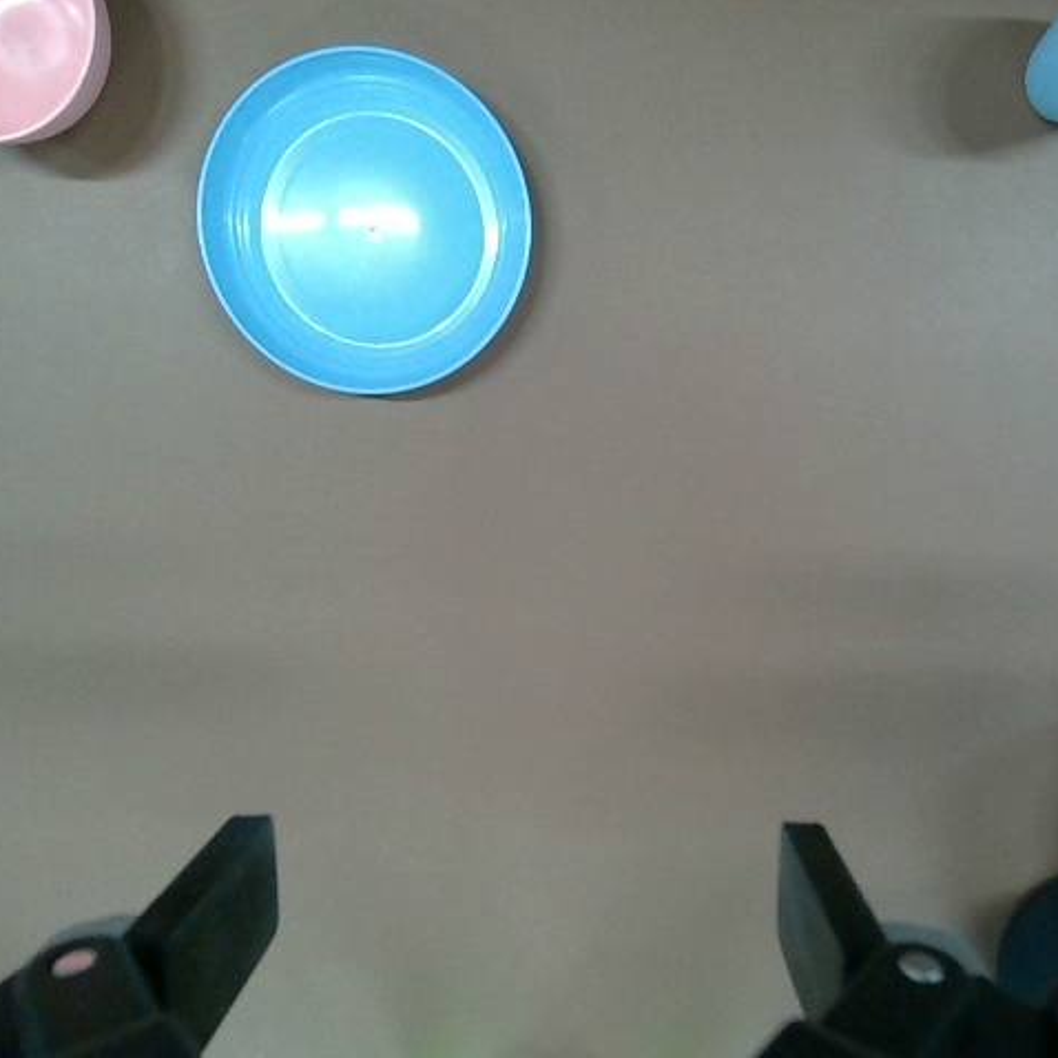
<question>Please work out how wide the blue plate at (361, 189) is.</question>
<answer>19.9 cm</answer>
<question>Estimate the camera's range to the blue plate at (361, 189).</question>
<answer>52.0 cm</answer>
